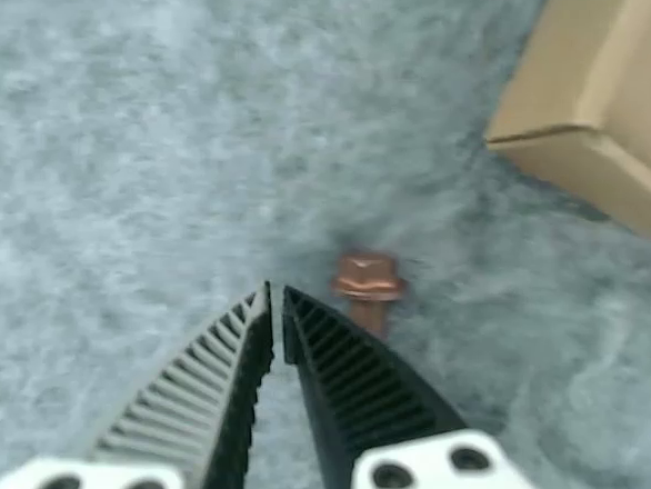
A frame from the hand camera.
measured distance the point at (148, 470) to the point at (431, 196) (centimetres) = 9
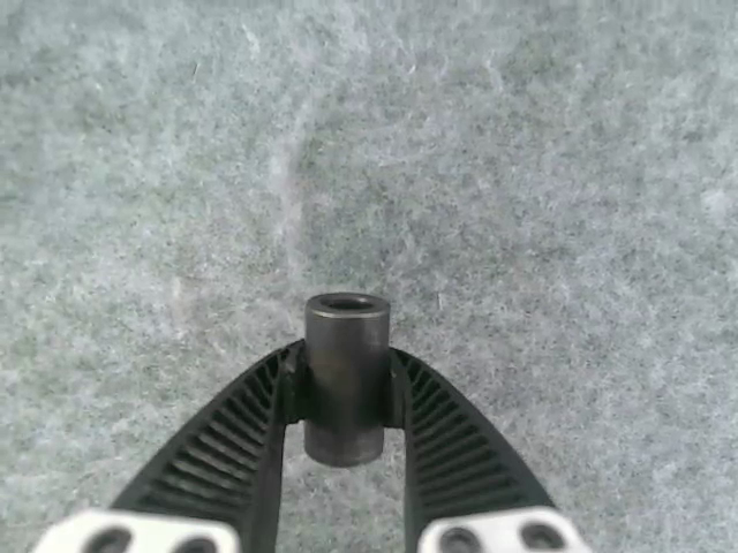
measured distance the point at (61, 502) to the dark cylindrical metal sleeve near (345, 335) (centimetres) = 11
